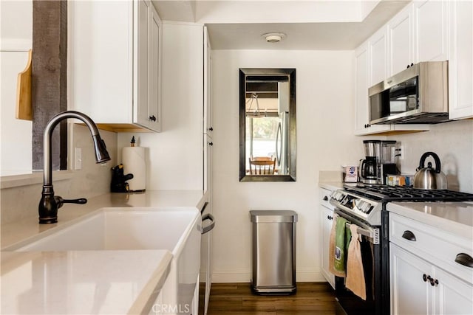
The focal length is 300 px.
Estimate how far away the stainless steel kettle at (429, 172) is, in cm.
200.4
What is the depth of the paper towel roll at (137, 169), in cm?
221.1
